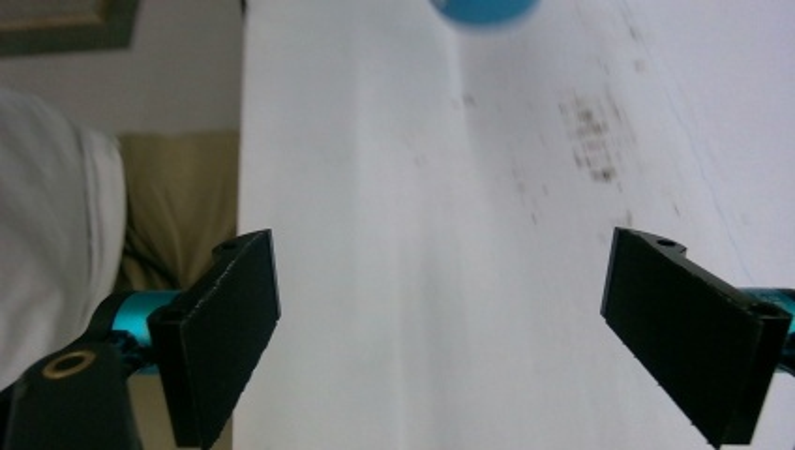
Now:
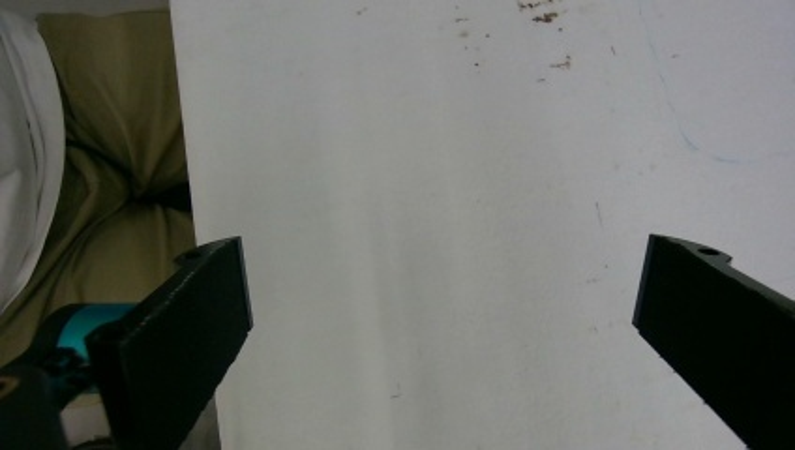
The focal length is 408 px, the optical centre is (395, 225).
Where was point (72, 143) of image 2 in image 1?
[127, 253]
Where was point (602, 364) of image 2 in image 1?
out of view
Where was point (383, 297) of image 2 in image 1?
out of view
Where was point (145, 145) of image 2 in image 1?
[193, 254]
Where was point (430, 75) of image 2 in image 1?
[485, 225]
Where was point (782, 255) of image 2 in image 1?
out of view
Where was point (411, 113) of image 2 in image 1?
[465, 263]
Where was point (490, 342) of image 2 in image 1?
out of view
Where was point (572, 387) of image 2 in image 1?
out of view
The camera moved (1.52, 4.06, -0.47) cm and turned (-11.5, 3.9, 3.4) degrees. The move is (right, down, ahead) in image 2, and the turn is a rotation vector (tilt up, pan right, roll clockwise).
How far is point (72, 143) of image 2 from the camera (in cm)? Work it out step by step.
Match in image 1: (127, 253)
Lens distortion: small
With the camera's turn undone = (127, 253) rotated by (11.5, -3.9, -3.4) degrees = (84, 188)
Disparity in y = 188 - 143 = 45 px
Pixels from centre = 188 - 225 = -37 px
Depth = (focal length · move down - pixels from centre · move ahead) / disparity = (408 · 4.06 - (-37) · (-0.47)) / 45 = (1656.48 - 17.39) / 45 = 1639.09 / 45 = 36.4 cm
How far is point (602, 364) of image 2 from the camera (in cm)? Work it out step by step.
Match in image 1: out of view, so can't triangulate
Depth by eye ≈ 22.2 cm
